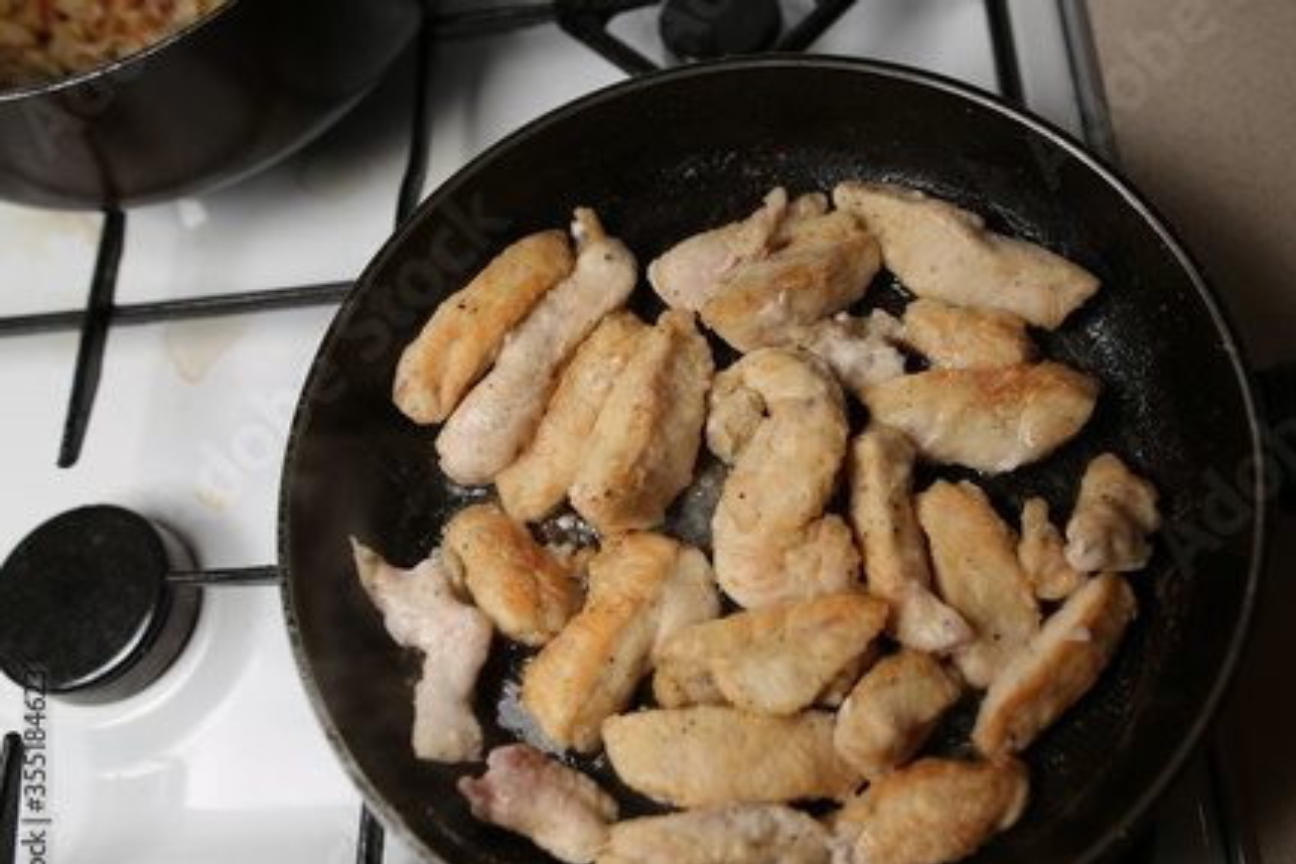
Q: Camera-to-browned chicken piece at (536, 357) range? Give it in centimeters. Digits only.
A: 50.9
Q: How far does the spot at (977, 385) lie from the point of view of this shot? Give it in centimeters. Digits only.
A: 49.2
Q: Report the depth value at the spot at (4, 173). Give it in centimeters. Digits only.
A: 49.7
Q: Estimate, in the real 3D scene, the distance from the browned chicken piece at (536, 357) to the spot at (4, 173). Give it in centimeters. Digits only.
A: 15.5
